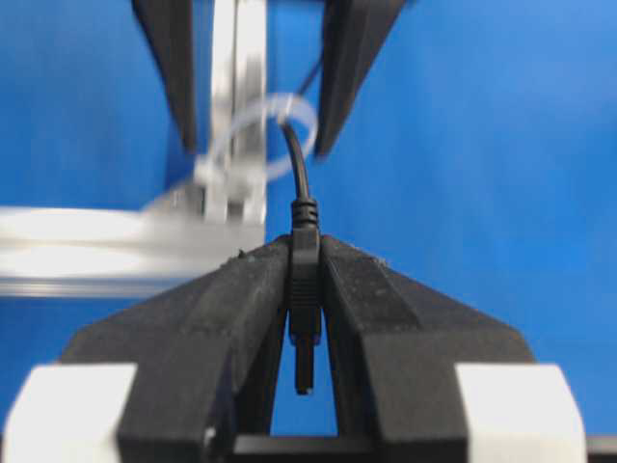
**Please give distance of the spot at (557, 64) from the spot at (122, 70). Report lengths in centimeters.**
Somewhere around 29.3 cm.

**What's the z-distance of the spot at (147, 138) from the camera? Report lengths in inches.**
The spot at (147, 138) sits about 13.2 in away.

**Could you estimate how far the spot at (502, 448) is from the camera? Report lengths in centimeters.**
Roughly 6.0 cm from the viewpoint.

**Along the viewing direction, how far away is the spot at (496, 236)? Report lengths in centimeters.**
It's roughly 34.5 cm from the lens.

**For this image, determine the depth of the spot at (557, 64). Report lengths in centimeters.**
Approximately 42.8 cm.

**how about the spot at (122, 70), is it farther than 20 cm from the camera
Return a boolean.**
True

